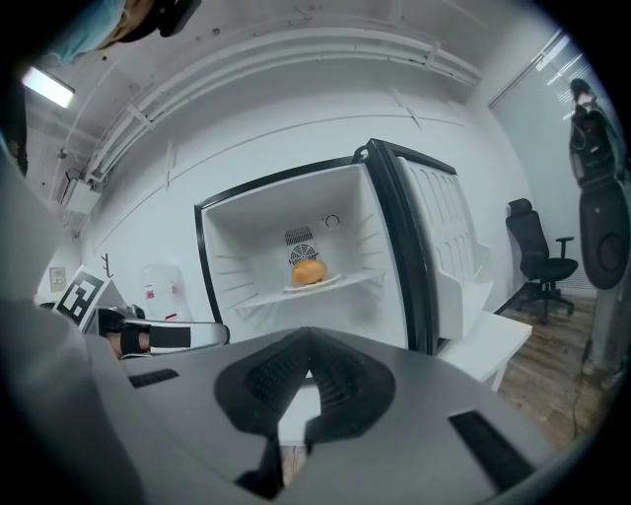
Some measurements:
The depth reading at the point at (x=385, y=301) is 327 mm.
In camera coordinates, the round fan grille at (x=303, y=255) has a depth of 474 mm.
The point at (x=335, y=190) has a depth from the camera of 352 mm.
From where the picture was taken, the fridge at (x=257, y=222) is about 432 mm away.
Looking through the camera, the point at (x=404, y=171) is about 228 mm away.
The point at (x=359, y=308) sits 467 mm from the camera.
